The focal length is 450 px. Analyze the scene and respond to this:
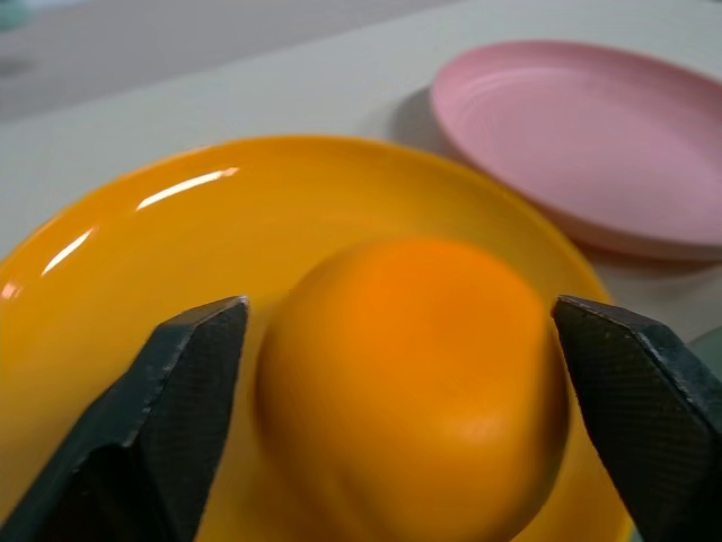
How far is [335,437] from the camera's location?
0.076 meters

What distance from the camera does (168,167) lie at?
0.181 metres

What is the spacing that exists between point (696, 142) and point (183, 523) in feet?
1.010

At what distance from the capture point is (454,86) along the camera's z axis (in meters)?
0.263

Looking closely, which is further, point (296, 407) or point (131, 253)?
point (131, 253)

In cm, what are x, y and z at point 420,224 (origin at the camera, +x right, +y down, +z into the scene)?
(2.4, -2.0, 18.6)

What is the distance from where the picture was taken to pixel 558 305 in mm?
94

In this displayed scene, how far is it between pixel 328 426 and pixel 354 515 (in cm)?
1.5

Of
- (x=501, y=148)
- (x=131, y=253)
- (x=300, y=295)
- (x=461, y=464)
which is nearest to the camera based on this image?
(x=461, y=464)

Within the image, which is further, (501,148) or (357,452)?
(501,148)

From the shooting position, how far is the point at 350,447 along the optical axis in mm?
75

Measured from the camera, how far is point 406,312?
0.088m

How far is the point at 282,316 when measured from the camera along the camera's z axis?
0.093 m

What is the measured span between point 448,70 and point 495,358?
0.228 m

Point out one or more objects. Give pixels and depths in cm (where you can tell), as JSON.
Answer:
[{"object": "orange-yellow round fruit", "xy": [411, 384], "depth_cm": 7.7}, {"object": "yellow plate", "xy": [169, 237]}, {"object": "pink plate", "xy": [587, 136]}]

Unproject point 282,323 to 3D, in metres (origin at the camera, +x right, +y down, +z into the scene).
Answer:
(-0.016, 0.010, 0.092)

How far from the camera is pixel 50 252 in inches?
5.95

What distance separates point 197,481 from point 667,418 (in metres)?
0.072
